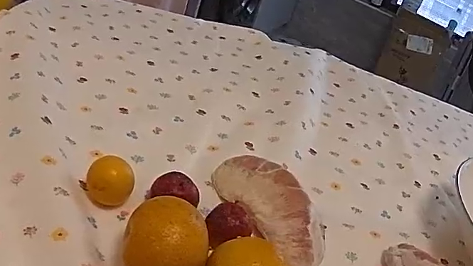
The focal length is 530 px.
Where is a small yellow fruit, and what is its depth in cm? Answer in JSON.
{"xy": [109, 176], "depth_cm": 26.5}
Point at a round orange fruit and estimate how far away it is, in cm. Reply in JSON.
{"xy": [164, 237], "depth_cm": 22.1}
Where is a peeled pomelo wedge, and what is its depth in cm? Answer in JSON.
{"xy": [263, 185], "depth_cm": 29.8}
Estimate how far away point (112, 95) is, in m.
0.36
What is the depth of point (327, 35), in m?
2.74
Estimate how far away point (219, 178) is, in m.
0.31
